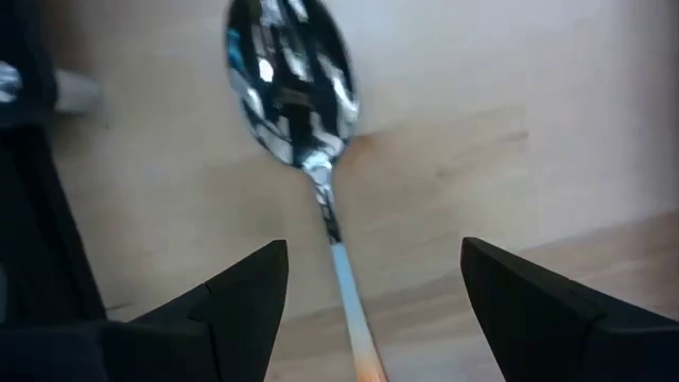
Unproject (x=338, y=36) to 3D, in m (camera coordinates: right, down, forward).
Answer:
(-0.001, -0.047, 0.101)

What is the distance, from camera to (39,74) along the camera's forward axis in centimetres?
8.4

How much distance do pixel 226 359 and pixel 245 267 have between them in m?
0.023

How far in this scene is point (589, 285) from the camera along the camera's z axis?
0.382 ft

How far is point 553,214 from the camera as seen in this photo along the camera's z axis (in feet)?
0.369

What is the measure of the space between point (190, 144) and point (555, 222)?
12.2cm

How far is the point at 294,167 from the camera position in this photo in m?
0.109

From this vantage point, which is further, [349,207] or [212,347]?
[349,207]

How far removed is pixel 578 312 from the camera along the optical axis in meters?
0.061

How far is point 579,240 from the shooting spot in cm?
11.4

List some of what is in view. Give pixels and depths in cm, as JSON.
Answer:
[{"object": "spoon", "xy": [289, 96], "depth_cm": 10.3}]

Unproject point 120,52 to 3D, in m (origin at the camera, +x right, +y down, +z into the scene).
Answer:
(-0.069, -0.044, 0.105)

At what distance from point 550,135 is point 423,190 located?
43 millimetres

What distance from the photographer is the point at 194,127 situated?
0.109 metres

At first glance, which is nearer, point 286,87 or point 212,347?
point 212,347

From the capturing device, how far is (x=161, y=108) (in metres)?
0.108

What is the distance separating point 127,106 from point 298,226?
6.6 cm

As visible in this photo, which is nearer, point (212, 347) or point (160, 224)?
point (212, 347)
